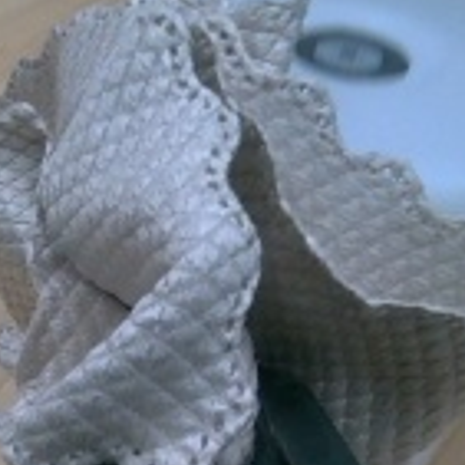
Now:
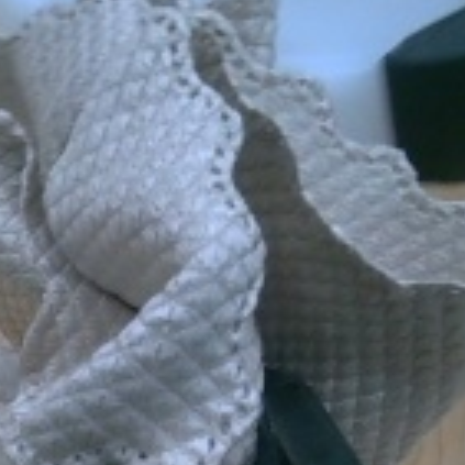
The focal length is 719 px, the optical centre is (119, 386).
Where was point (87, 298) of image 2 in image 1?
moved
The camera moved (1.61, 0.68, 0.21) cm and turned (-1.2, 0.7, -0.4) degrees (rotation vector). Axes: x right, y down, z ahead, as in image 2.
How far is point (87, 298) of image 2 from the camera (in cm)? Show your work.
In image 1: it moved, so can't triangulate
Depth ≈ 8.6 cm
